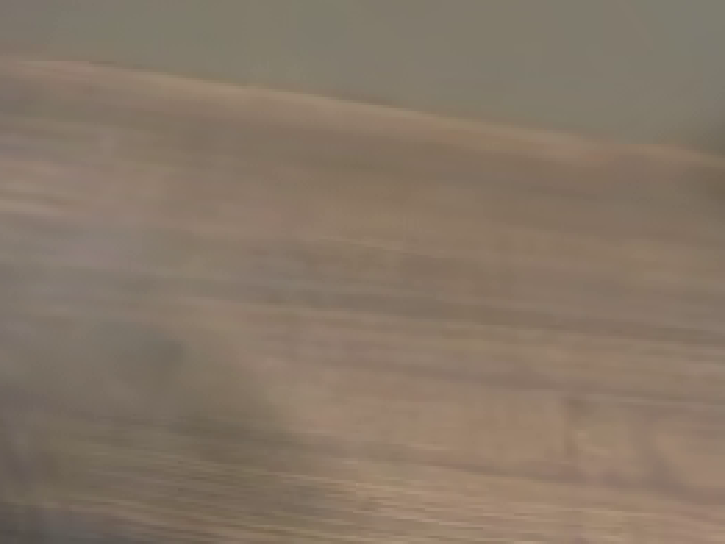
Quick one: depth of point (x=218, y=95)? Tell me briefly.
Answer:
The camera is 61.6 cm from point (x=218, y=95).
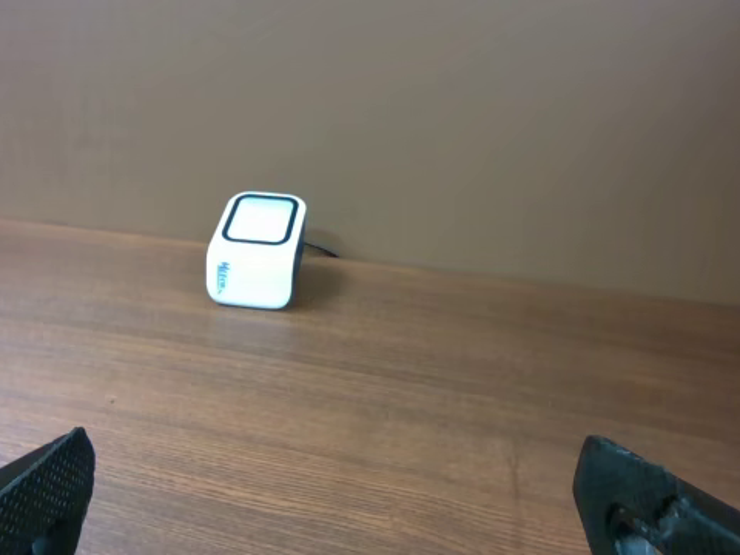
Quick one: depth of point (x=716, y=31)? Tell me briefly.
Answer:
The camera is 50.6 cm from point (x=716, y=31).
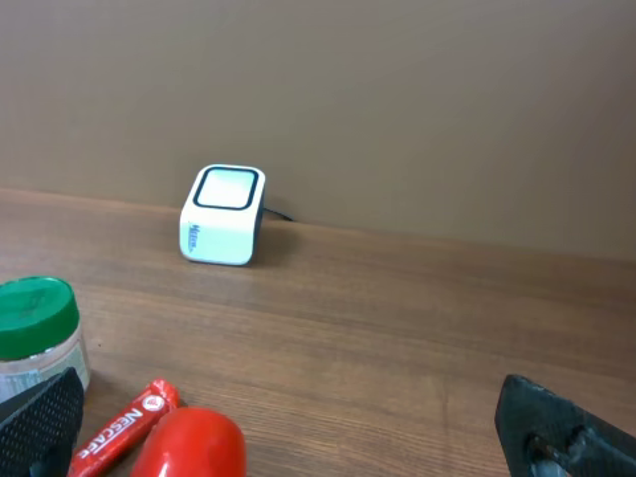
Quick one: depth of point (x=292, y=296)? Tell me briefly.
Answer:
The camera is 46.5 cm from point (x=292, y=296).
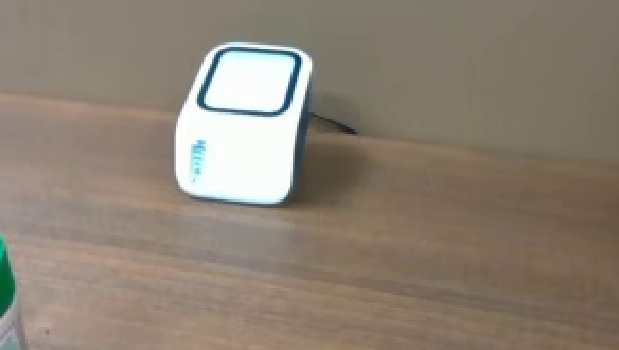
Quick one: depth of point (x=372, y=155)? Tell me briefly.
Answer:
The camera is 60.4 cm from point (x=372, y=155).
